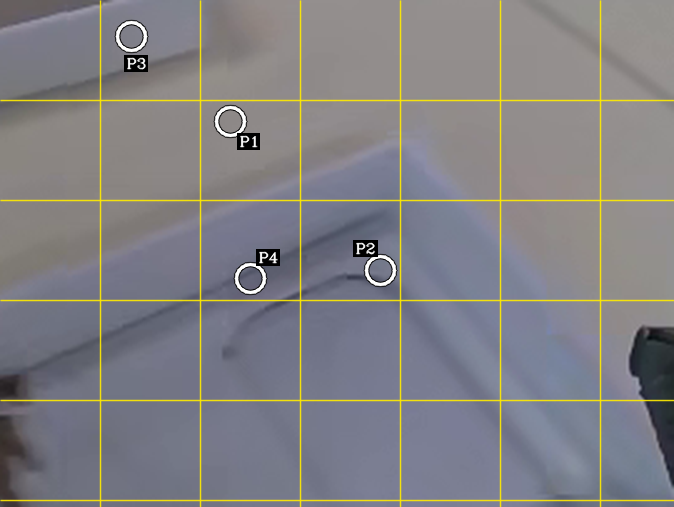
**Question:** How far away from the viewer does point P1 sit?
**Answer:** Approximately 0.244 m.

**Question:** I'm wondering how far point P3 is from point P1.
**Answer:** Approximately 0.033 m.

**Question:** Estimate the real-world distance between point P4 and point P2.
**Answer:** Approximately 0.029 m.

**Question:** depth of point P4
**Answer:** Approximately 0.215 m.

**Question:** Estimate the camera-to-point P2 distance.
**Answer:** Approximately 0.223 m.

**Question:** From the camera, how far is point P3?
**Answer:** Approximately 0.245 m.

